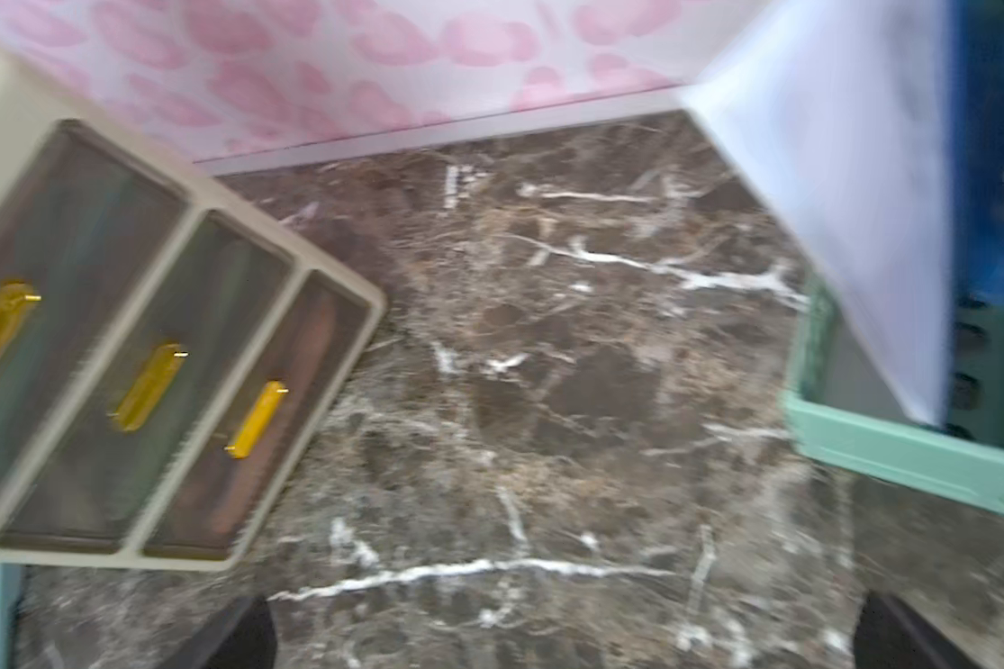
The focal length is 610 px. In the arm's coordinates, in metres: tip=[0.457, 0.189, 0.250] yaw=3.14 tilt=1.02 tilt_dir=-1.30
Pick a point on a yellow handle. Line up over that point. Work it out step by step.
Yellow handle: at (4, 314)
Going straight down, the gripper lands at: (761, 643)
Offset right in the picture ≈ -0.260 m
Offset up in the picture ≈ 0.109 m
Picture right, in the arm's axes = (cos(yaw), sin(yaw)) = (cos(3.14), sin(3.14)) = (-1.000, 0.002)
Picture up, in the arm's axes = (-sin(yaw), cos(yaw)) = (-0.002, -1.000)
Move = offset right · picture right + offset up · picture up = -0.260 · (-1.000, 0.002) + 0.109 · (-0.002, -1.000) = (0.260, -0.110) m
Goal = tip + move = (0.457, 0.189) + (0.260, -0.110) = (0.717, 0.079) m
Distance to move = √(0.260² + (-0.110)²) = 0.282 m
Lined up already (within 0.02 m)? 0.282 ≥ 0.02, so no
